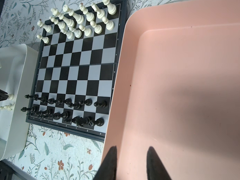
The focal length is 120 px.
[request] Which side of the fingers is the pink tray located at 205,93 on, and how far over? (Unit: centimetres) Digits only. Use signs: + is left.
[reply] -10.2
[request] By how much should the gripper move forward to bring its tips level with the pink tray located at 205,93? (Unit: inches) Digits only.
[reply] 3.0
